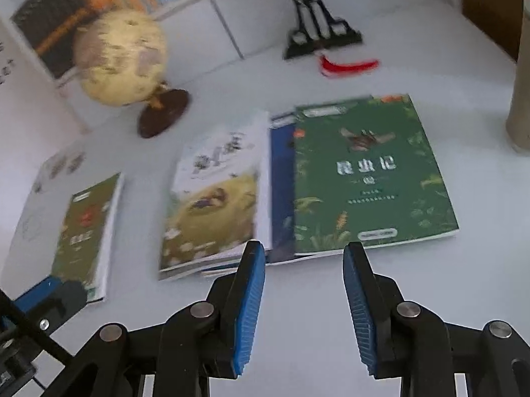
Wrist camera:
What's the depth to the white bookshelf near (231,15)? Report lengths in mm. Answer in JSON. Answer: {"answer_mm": 567}
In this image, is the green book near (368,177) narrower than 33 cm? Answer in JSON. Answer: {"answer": true}
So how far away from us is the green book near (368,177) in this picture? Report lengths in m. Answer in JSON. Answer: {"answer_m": 0.336}
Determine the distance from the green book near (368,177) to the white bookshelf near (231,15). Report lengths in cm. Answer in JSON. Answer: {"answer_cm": 45.8}
